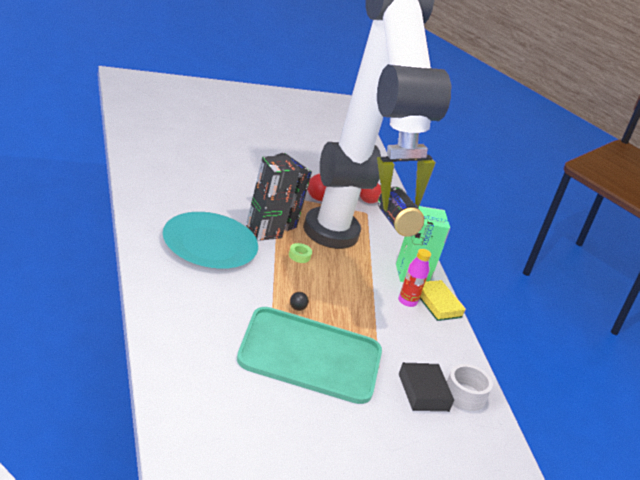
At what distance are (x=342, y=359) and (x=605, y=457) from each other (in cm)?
127.9

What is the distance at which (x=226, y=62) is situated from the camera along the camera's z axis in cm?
484.6

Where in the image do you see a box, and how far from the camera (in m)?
(426,387), 2.284 m

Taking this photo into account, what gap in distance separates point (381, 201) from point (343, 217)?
0.301 meters

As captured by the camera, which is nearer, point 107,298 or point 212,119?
point 212,119

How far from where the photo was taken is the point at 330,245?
2679 mm

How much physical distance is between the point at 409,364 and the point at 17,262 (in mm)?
1528

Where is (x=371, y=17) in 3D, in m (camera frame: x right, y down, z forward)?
(0.111, -0.480, 2.396)

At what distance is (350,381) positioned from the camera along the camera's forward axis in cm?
229.2

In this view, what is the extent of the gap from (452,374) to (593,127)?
3.157 meters

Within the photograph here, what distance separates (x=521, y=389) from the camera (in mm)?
3441

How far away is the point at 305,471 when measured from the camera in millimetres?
2056

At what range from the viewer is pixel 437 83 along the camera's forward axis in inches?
86.99

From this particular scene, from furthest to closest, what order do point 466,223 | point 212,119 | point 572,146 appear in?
point 572,146
point 466,223
point 212,119

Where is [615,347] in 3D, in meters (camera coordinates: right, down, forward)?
(0.998, 0.363, 3.751)

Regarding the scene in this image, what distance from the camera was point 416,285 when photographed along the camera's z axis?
2.531 meters

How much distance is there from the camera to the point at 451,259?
3.962 m

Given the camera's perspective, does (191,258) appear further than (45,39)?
No
